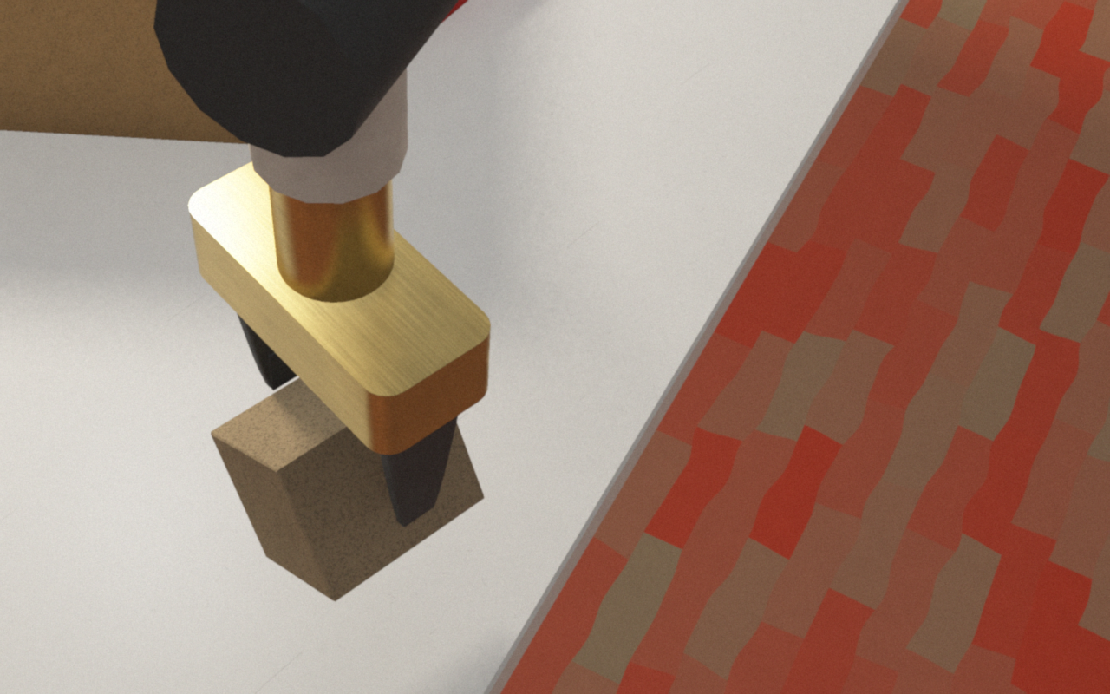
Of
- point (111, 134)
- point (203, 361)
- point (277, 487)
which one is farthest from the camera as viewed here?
point (111, 134)

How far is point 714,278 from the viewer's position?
3.267ft

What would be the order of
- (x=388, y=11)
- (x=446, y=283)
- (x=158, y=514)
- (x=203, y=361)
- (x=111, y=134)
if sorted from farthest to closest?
(x=111, y=134), (x=203, y=361), (x=158, y=514), (x=446, y=283), (x=388, y=11)

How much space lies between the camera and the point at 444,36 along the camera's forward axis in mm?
1113

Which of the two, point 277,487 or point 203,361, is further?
point 203,361

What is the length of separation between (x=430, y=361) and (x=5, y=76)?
49.0 centimetres

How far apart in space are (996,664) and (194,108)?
3.956 ft

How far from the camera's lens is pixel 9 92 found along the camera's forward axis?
39.29 inches

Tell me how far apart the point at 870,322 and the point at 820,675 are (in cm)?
52.6

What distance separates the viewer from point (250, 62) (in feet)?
1.71

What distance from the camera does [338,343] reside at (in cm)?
62.5

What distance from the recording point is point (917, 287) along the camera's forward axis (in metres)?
2.19

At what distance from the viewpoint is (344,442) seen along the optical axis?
28.14 inches

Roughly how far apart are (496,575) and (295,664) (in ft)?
0.37

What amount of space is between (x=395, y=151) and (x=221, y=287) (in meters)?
0.13

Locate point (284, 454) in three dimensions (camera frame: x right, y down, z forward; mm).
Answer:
(-116, 46, 708)

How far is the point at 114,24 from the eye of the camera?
958 millimetres

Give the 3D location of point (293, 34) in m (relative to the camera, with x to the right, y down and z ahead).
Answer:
(-0.080, -0.095, 0.505)

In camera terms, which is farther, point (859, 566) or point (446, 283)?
point (859, 566)

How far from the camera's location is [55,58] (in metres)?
0.98

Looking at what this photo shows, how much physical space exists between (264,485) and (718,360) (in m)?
1.41

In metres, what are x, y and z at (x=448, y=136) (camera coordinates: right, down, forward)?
(-0.067, -0.133, 1.053)

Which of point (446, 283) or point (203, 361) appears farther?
point (203, 361)
